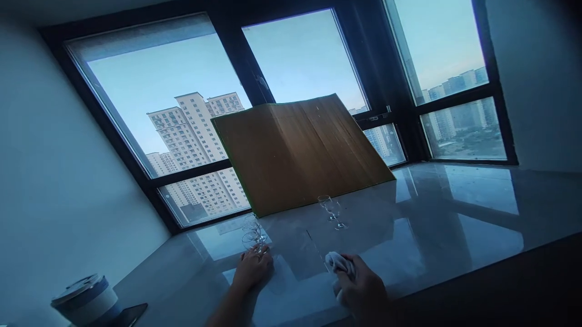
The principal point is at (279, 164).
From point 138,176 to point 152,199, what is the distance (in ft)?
0.702

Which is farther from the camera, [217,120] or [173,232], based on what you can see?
[173,232]

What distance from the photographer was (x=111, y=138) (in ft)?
2.747

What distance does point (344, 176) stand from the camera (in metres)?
0.808

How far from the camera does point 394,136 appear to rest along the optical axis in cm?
103.6

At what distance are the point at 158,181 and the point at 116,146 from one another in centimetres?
36.0

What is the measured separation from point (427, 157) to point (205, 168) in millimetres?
1495

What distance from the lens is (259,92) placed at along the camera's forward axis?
33.15 inches

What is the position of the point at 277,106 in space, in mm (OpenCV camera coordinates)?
(-12, -470, 859)

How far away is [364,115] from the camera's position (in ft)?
3.144

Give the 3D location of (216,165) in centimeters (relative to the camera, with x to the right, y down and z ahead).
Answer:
(-39.5, 1.1, 88.8)

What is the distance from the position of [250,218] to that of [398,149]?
1.218m

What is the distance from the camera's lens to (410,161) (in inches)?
41.40

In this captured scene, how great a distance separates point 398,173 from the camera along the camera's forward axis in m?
1.113

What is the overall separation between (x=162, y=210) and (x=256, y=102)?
3.667 feet

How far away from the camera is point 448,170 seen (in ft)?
3.116

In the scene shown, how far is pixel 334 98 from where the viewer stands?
37.09 inches

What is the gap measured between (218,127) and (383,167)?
104.1cm

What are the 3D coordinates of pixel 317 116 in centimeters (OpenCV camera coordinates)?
(23.9, -40.4, 89.8)
